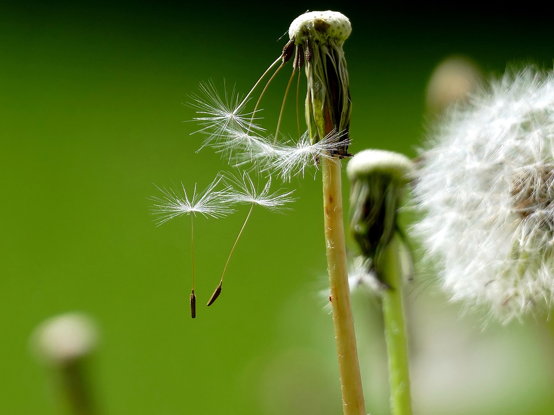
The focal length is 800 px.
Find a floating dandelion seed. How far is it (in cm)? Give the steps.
Pixel: (192, 208)
Edges: (192, 317), (195, 185)
Span in the image = sqrt((195 - 192)^2 + (317 - 185)^2) = 132 px
Physical span ≈ 1.5 cm
Distance from the camera = focal length * physical span / span in the image = 800 * 1.5 / 132 = 9.1 cm
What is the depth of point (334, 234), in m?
0.08
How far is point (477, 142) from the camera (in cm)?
11.0
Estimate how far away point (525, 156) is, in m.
0.10
